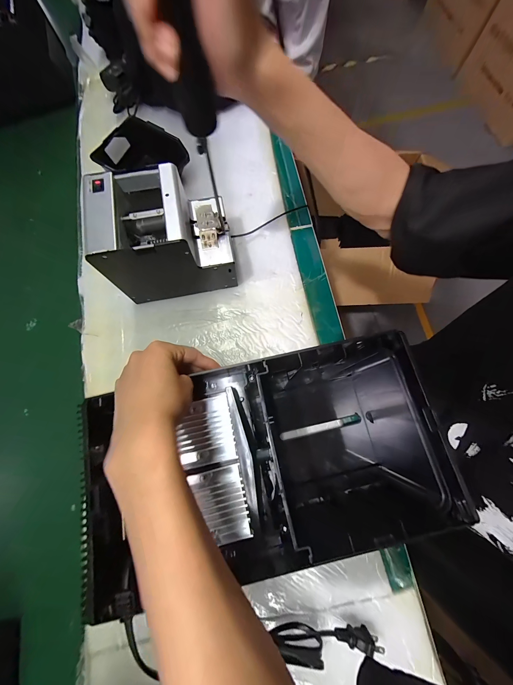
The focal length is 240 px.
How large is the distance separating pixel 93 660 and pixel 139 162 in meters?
0.807

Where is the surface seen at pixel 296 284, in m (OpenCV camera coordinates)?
(0.072, -0.102, 0.431)

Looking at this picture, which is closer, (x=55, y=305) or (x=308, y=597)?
(x=308, y=597)

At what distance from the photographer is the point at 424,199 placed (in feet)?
0.861

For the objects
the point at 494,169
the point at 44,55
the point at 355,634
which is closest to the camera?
the point at 494,169

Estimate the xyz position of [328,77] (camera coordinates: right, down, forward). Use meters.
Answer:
(0.493, -1.808, 1.652)

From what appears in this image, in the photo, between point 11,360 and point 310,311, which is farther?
point 11,360

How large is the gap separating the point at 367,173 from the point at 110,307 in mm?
421

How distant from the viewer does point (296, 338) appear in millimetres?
407

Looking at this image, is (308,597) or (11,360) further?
(11,360)

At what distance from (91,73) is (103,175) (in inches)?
19.98

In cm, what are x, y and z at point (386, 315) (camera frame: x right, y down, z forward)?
(62.9, -12.8, 117.3)

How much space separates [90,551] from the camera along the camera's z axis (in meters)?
0.209

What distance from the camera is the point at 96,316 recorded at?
16.34 inches

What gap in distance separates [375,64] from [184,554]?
8.251ft

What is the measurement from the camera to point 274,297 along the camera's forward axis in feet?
1.396

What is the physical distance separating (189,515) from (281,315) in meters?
0.316

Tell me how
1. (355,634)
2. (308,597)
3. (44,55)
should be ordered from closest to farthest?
(355,634)
(308,597)
(44,55)

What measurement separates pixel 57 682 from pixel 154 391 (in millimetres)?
456

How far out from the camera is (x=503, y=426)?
22.4 centimetres

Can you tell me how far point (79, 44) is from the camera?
533 mm

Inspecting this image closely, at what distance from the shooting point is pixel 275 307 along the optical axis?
42.1 cm

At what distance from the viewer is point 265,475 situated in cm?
29.9
